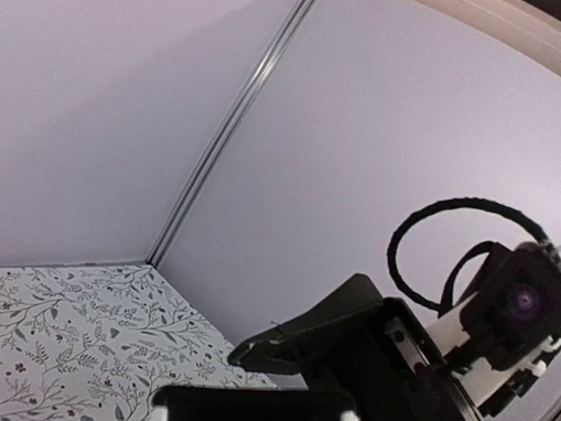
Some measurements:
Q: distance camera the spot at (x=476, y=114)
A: Maybe 72.3 cm.
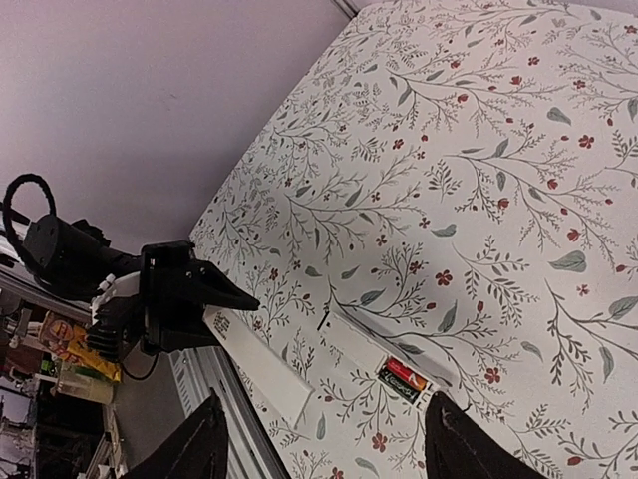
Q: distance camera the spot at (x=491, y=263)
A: Maybe 28.0 cm.
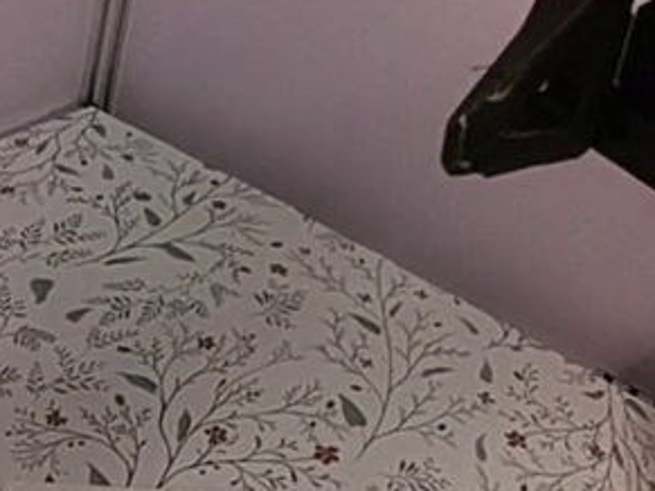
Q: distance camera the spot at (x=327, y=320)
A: Maybe 62.7 cm.
